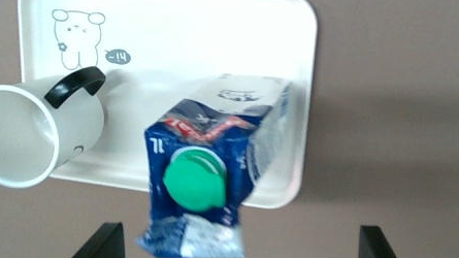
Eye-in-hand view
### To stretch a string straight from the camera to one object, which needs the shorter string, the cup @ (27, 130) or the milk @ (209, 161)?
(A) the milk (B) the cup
A

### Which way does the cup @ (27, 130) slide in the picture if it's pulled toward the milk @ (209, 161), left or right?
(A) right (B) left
A

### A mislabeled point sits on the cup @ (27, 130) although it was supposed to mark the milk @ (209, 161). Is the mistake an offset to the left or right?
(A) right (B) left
B

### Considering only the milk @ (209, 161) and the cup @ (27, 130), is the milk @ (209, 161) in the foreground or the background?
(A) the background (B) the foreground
B

